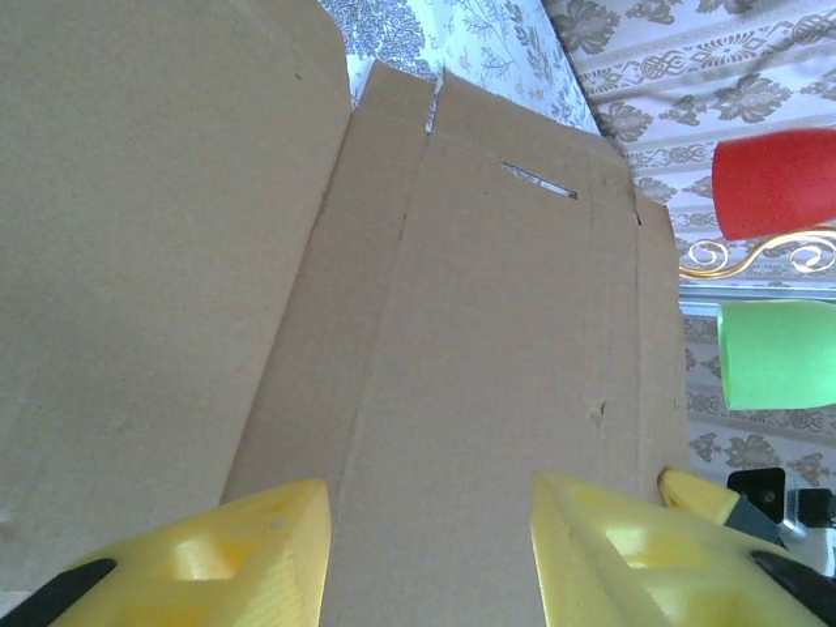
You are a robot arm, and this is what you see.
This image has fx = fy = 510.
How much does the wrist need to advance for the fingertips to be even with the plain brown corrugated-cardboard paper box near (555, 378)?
17.0 centimeters.

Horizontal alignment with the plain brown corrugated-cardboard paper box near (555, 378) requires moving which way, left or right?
Right.

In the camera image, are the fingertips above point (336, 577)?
Yes.

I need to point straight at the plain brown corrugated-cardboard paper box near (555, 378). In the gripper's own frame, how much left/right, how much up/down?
7.2 centimeters right, then 8.3 centimeters down.

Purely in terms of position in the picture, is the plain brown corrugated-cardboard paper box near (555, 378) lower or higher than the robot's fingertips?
Higher.

